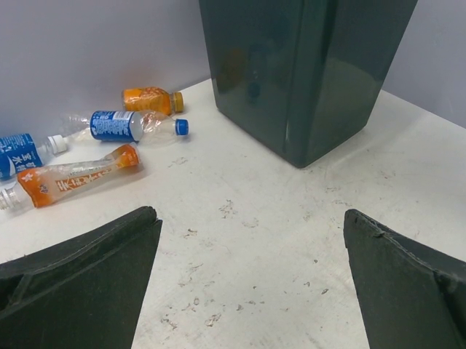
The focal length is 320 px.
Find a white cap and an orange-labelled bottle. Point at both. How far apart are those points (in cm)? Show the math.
White cap: pixel (57, 141), depth ≈ 56.5 cm
Orange-labelled bottle: pixel (147, 98), depth ≈ 61.6 cm
Gap in the image plane ≈ 17.1 cm
Depth gap = 61.6 − 56.5 = 5.1 cm
Straight-line distance = √(gap in the image plane² + depth gap²) = √(17.1² + 5.1²) = 17.8 cm
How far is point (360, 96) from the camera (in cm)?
53.8
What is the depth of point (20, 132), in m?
0.548
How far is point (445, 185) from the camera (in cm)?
55.0
